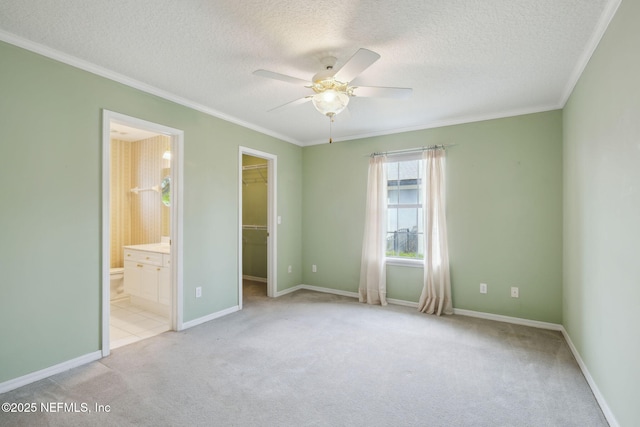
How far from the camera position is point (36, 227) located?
2.35 meters

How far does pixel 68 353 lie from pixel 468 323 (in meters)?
3.94

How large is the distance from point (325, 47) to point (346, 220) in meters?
2.97

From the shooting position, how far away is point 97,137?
8.86 feet

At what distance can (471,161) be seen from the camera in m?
3.94

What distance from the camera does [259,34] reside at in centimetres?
213

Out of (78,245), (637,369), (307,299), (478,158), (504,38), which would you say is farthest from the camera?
(307,299)

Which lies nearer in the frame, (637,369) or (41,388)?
(637,369)

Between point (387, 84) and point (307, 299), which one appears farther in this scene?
point (307, 299)

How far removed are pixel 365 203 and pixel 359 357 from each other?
244cm

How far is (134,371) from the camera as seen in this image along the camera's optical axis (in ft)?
8.21

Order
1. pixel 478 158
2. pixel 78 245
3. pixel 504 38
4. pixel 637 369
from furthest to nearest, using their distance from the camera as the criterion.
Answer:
pixel 478 158
pixel 78 245
pixel 504 38
pixel 637 369

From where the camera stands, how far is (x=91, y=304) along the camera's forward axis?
8.72 ft

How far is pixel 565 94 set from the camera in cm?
311

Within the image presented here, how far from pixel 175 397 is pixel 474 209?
3.68m

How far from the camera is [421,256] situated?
437cm

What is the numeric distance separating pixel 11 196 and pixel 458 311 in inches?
179

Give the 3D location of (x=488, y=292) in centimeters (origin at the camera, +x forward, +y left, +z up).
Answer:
(384, -207, -97)

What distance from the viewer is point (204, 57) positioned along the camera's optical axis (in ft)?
8.07

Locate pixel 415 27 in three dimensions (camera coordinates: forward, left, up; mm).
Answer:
(2041, -625, 1217)

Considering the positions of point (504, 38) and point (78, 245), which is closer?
point (504, 38)

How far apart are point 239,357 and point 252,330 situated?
0.64m

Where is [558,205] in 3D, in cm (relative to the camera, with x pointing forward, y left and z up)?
(346, -265, 9)
